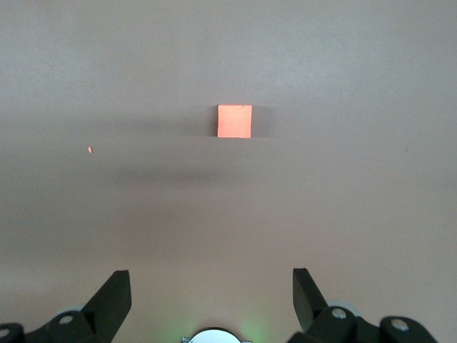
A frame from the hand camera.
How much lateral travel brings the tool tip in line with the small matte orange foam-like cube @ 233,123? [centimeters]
right 2.1 centimeters

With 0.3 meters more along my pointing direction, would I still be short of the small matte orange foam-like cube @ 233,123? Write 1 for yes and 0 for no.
1

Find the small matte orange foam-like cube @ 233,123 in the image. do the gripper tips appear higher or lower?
lower

